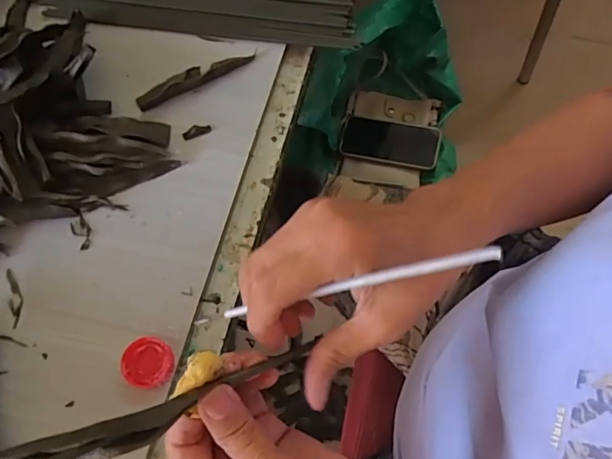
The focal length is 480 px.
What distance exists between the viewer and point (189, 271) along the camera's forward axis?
1.165 feet

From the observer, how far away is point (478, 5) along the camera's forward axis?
160.5 cm

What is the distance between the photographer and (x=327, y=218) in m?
0.230

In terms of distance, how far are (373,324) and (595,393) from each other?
0.346 feet

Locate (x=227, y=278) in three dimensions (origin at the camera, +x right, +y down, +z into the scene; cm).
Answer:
(-5.9, 3.7, 36.4)

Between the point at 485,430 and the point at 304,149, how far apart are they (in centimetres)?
61.4

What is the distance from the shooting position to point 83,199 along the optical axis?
1.240 ft

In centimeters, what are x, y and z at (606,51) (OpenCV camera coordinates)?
(79.0, -46.9, 127.2)

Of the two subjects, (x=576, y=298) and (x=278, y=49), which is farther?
(x=278, y=49)

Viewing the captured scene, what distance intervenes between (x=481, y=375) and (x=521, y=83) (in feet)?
3.763

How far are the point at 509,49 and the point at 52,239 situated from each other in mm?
1786

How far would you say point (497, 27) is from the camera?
1.674 m

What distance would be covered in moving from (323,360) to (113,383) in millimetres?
161

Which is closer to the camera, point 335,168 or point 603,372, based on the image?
point 603,372

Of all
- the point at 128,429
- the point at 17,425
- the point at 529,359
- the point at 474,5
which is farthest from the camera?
the point at 474,5

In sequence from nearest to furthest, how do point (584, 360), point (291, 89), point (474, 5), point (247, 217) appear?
point (584, 360), point (247, 217), point (291, 89), point (474, 5)

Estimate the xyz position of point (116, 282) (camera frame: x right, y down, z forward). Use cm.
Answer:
(-13.7, 3.9, 35.1)

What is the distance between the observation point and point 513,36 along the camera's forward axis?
170.9cm

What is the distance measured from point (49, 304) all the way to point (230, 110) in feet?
0.666

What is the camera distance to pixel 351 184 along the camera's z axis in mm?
577

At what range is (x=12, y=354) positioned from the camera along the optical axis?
0.333 m

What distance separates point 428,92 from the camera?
2.873 feet

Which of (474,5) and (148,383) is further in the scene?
(474,5)
